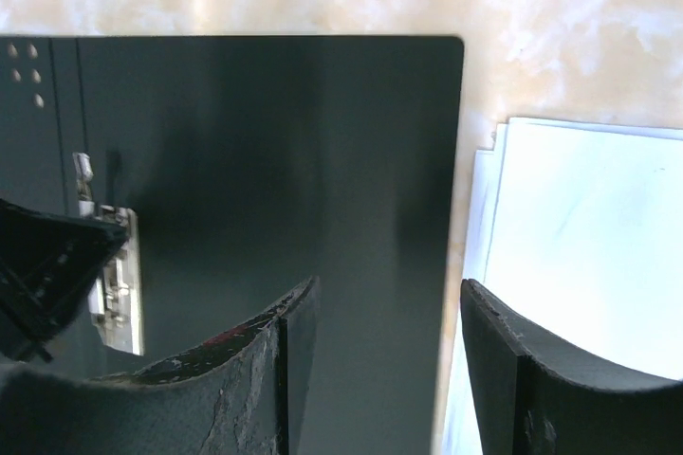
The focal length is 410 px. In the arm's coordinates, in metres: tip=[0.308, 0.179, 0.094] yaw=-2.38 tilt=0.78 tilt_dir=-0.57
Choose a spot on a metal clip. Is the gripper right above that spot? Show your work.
Metal clip: at (114, 299)
Going straight down, the gripper lands at: (425, 252)
Offset right in the image ≈ -0.211 m
Offset up in the image ≈ -0.042 m
Image right, in the arm's axes = (cos(yaw), sin(yaw)) = (cos(-2.38), sin(-2.38)) = (-0.724, -0.690)
Image up, in the arm's axes = (-sin(yaw), cos(yaw)) = (0.690, -0.724)
Move = offset right × image right + offset up × image up = -0.211 × (-0.724, -0.690) + (-0.042) × (0.690, -0.724) = (0.124, 0.176) m
New position = tip + move = (0.308, 0.179) + (0.124, 0.176) = (0.432, 0.355) m
Length of the move = √(0.124² + 0.176²) = 0.215 m
Lined up (within 0.02 m)? 0.215 ≥ 0.02, so no
